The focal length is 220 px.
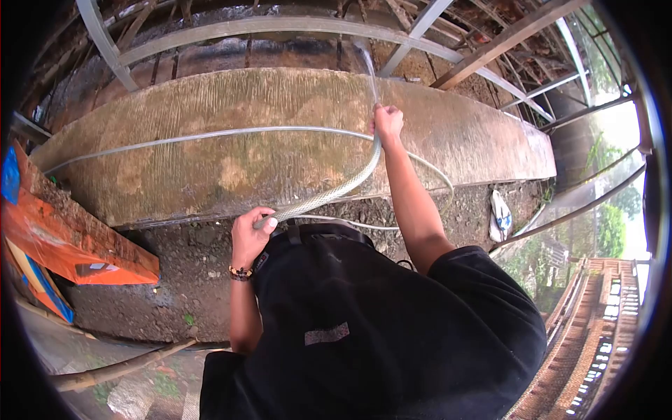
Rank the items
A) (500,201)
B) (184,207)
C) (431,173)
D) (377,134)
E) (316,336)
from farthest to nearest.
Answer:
(500,201)
(431,173)
(184,207)
(377,134)
(316,336)

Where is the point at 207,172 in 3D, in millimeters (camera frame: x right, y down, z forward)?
(-503, -128, 781)

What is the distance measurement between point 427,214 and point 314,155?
64.2 centimetres

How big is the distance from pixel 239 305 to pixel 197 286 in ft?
3.555

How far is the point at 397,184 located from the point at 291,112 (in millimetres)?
679

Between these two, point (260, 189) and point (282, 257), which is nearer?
point (282, 257)

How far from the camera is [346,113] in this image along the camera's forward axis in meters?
0.973

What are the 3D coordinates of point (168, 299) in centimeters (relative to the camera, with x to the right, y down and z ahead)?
(-109.8, 65.3, 105.0)

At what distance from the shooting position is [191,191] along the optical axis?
755 mm

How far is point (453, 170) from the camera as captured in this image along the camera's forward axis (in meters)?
1.130

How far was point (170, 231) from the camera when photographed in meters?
1.098

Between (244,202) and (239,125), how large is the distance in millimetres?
336

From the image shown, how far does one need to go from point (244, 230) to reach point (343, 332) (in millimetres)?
280

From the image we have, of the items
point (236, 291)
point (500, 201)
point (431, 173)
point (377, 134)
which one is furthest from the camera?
point (500, 201)

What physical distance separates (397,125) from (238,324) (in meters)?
0.541

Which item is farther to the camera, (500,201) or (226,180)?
(500,201)

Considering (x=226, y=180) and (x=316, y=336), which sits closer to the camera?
(x=316, y=336)

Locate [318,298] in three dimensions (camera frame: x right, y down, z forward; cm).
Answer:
(-1.5, 12.2, 25.9)

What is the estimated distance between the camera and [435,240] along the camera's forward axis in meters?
0.324

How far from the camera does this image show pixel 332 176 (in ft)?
3.043

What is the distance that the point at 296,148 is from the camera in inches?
35.23

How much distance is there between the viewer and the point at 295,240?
42.5 centimetres

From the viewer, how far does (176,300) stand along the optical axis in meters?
1.064
